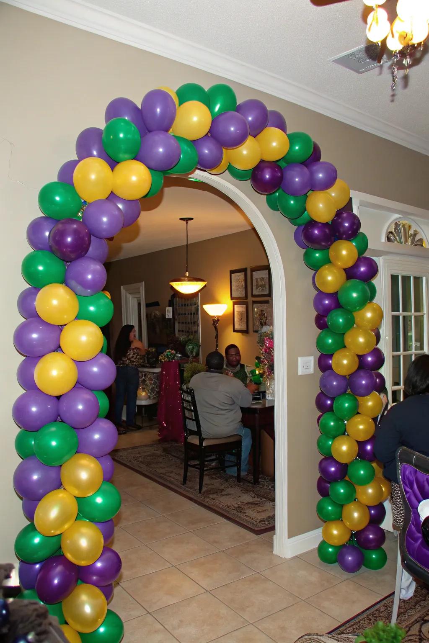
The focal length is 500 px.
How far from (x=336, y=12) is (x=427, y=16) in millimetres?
1204

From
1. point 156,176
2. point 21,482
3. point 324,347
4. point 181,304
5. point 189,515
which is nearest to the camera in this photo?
point 21,482

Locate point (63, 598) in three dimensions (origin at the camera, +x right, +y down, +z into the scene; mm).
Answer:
(-597, 1098, 1975)

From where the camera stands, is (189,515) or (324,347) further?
(189,515)

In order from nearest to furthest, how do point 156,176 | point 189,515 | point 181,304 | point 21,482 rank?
point 21,482 < point 156,176 < point 189,515 < point 181,304

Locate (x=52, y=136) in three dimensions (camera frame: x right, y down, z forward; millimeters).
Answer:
(-770, -884, 2377)

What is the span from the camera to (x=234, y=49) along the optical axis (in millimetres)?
2842

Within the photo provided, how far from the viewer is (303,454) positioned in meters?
3.37

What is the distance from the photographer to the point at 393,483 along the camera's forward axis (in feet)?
8.39

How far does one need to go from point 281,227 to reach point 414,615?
2325 millimetres

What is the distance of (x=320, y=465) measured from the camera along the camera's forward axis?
3.13 m

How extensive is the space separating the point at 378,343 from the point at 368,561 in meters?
1.39

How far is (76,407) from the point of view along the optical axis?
199cm

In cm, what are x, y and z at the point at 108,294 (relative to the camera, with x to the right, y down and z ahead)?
(-50, -13, 235)

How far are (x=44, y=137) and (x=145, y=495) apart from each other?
3.31 metres

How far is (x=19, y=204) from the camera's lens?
229 centimetres

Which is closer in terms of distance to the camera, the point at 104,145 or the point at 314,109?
the point at 104,145

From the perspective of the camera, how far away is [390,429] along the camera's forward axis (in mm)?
2545

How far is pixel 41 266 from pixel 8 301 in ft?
1.16

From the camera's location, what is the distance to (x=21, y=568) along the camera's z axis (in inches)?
79.6

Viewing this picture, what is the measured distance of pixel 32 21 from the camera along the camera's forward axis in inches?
91.0

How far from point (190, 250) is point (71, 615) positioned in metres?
6.74
